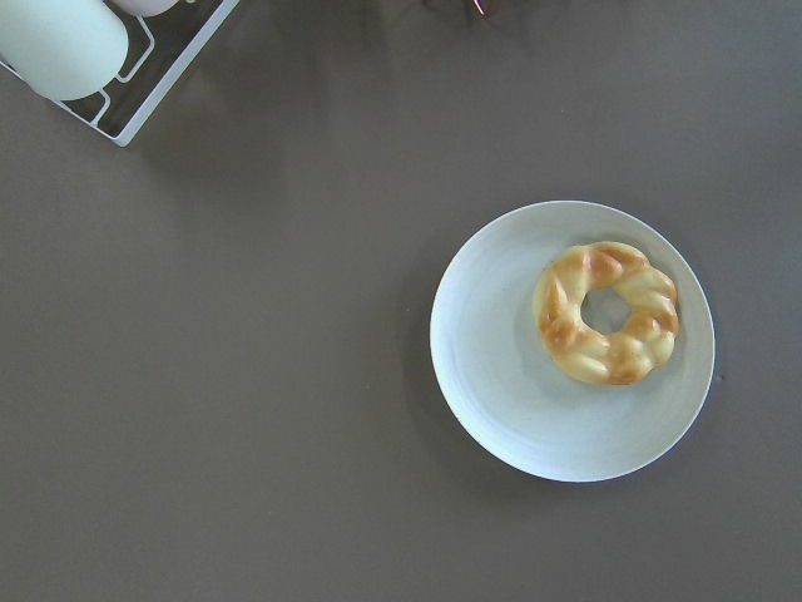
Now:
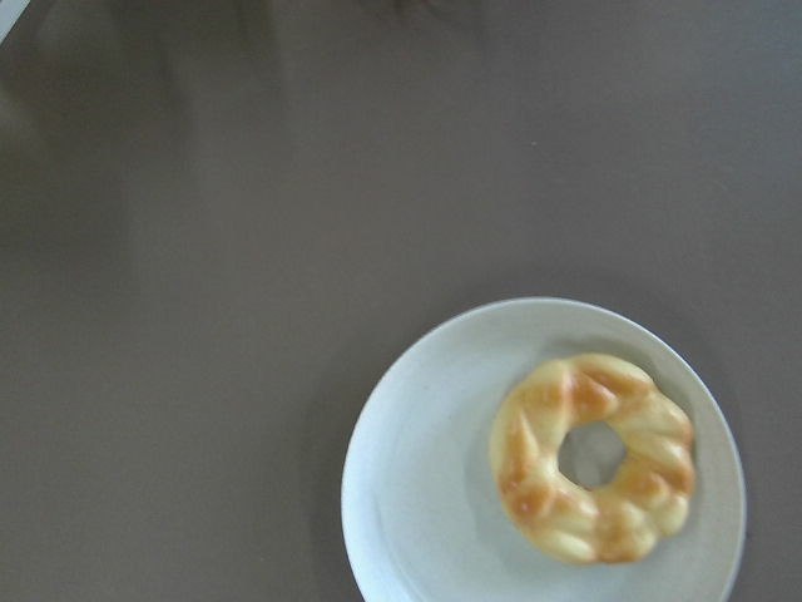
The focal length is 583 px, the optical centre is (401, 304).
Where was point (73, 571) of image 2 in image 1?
[224, 438]
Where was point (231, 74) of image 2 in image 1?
[354, 72]
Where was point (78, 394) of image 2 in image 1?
[234, 301]
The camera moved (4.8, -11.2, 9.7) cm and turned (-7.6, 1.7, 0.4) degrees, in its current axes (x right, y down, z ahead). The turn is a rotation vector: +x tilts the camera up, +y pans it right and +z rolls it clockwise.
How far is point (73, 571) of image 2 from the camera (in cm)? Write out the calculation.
Match in image 1: (224, 438)
Lens distortion: small
With the camera's turn undone = (224, 438) rotated by (7.6, -1.7, -0.4) degrees = (210, 361)
Parallax in y = 361 - 571 = -210 px
Pixels from centre = 361 - 304 = 57 px
Depth = (focal length * move down - pixels from centre * move ahead) / parallax = (583 * (-11.2) - 57 * 9.7) / (-210) = (-6529.6 - 552.9) / (-210) = -7082.5 / (-210) = 33.7 cm
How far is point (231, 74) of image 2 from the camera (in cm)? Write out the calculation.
Match in image 1: (354, 72)
Lens distortion: small
With the camera's turn undone = (354, 72) rotated by (7.6, -1.7, -0.4) degrees = (331, -24)
Parallax in x = 331 - 231 = 100 px
Pixels from centre = 331 - 401 = -70 px
Depth = (focal length * move right - pixels from centre * move ahead) / parallax = (583 * 4.8 - (-70) * 9.7) / 100 = (2798.4 - (-679)) / 100 = 3477.4 / 100 = 34.8 cm
